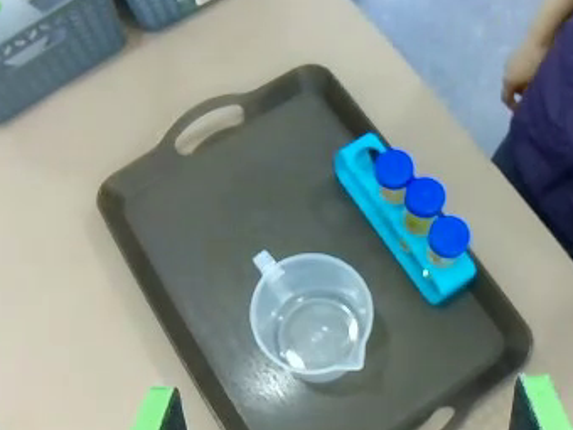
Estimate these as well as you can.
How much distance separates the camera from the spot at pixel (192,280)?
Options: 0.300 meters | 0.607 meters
0.607 meters
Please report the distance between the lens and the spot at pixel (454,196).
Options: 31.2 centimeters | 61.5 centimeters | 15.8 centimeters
61.5 centimeters
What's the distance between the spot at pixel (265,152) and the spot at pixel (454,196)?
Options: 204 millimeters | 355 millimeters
204 millimeters
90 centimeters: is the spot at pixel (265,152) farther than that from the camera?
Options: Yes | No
No
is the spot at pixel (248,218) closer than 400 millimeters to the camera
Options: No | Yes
No
